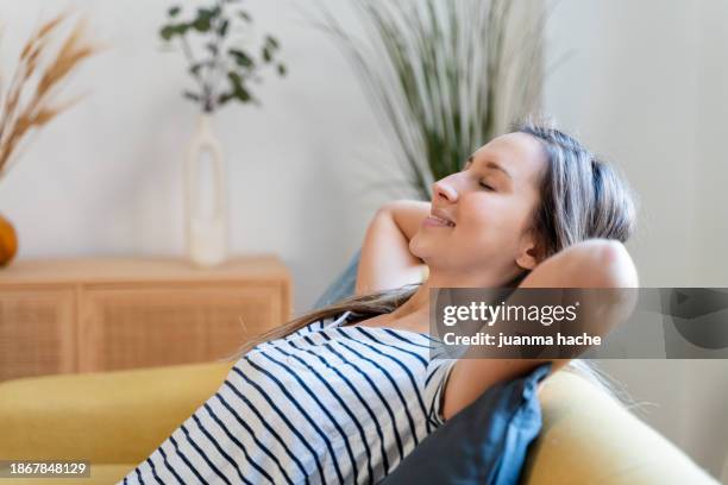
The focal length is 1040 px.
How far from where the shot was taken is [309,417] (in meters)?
1.45

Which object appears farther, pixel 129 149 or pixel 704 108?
pixel 129 149

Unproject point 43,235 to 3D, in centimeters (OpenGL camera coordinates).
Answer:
(-107, 2, -347)

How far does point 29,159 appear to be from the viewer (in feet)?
11.3

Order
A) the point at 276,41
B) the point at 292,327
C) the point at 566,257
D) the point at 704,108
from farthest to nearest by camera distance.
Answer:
the point at 276,41 > the point at 704,108 > the point at 292,327 > the point at 566,257

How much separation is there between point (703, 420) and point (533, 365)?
1.77 meters

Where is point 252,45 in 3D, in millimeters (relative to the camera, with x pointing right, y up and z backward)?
(-366, 648, -3432)

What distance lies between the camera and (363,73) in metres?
3.47

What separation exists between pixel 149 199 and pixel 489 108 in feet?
3.86

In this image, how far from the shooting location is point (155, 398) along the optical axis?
77.9 inches

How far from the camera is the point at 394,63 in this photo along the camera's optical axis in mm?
3293

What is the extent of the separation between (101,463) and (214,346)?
1.18 m

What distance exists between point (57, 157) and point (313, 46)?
920mm

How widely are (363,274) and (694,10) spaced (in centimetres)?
133

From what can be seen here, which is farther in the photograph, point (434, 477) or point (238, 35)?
point (238, 35)

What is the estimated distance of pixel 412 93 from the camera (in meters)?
3.23

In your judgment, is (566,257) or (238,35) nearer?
(566,257)

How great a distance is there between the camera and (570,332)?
1.13 meters

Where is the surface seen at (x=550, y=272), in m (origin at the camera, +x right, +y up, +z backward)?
(0.20, -0.03, -1.12)

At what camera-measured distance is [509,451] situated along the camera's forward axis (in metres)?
1.13

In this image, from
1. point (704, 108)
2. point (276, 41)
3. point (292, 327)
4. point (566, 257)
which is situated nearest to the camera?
point (566, 257)

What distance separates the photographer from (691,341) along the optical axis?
2.03 m

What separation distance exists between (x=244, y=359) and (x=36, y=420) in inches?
22.1
